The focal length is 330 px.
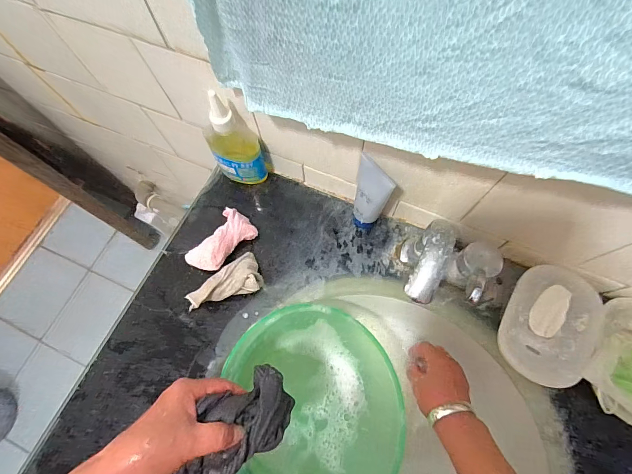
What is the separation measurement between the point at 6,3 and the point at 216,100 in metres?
0.350

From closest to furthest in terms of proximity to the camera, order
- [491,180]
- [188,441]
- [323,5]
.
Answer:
1. [323,5]
2. [188,441]
3. [491,180]

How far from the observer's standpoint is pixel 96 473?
0.857 feet

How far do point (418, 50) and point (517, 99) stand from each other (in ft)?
0.240

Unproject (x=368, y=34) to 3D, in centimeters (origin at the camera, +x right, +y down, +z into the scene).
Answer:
(3.5, -13.7, 22.5)

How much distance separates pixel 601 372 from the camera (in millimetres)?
387

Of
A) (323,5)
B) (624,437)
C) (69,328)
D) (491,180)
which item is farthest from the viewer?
(69,328)

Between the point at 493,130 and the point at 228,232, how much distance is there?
356 millimetres

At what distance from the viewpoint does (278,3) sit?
236mm

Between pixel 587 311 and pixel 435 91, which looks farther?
pixel 587 311

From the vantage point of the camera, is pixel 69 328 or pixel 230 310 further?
pixel 69 328

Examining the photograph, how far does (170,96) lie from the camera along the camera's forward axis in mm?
490

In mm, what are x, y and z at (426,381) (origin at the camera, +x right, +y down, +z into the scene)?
(151, 197, 452)

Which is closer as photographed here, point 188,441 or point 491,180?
point 188,441

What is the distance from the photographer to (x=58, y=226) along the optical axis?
1355 mm

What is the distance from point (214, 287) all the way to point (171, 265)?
0.328 feet

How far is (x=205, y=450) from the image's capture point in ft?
0.961

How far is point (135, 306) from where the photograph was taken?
0.481 meters

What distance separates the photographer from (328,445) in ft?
1.488

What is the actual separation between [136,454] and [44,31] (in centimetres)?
56.7

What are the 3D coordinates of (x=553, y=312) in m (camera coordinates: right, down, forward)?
(0.310, 0.099, 0.432)

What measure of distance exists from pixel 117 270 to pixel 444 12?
1478mm

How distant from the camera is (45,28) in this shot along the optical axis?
18.35 inches
